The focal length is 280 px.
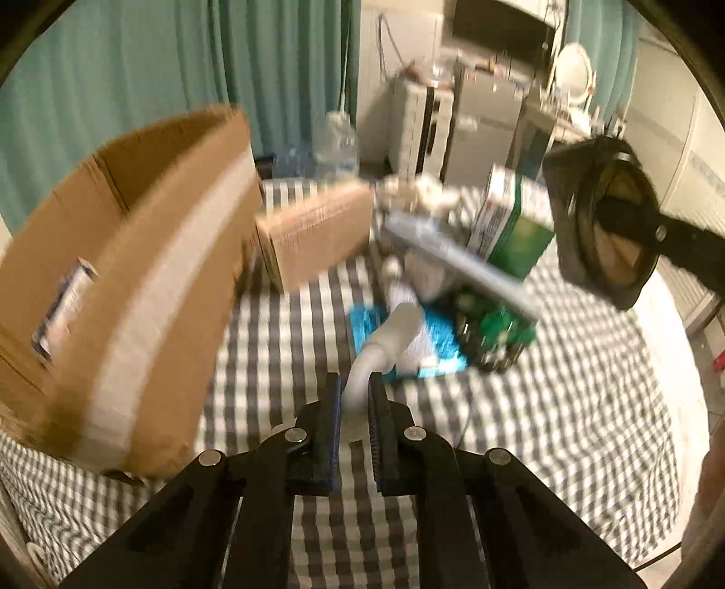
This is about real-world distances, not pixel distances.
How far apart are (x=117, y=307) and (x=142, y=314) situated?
0.061 feet

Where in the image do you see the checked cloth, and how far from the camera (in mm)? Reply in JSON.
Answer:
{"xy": [567, 407], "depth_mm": 186}

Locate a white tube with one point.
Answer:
(385, 342)

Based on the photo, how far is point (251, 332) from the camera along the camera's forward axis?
0.739 ft

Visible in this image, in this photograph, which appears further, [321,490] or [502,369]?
[502,369]

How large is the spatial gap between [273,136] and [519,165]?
177.1 centimetres

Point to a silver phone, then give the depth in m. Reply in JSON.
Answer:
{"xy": [453, 257], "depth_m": 0.207}

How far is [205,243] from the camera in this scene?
0.16 metres

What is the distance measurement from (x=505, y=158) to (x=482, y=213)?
1.58m

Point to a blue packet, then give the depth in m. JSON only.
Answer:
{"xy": [446, 346], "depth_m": 0.217}

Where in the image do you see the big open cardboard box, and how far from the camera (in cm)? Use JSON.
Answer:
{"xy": [118, 280], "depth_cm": 8.8}

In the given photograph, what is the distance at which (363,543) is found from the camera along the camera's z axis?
0.441ft

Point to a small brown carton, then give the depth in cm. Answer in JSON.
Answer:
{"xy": [316, 236], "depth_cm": 22.6}

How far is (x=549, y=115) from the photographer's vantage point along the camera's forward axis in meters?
1.01

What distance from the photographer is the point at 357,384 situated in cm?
11.2

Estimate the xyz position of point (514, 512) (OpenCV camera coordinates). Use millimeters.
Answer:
(37, 46, 43)

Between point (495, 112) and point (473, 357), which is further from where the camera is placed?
point (495, 112)

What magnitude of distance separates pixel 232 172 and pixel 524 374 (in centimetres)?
29.4

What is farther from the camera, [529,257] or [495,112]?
[495,112]

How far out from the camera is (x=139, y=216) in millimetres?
97

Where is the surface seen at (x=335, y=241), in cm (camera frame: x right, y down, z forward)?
(-1.4, -6.2, 24.7)

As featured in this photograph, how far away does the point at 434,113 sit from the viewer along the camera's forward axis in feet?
3.70

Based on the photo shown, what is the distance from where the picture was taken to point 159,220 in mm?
112
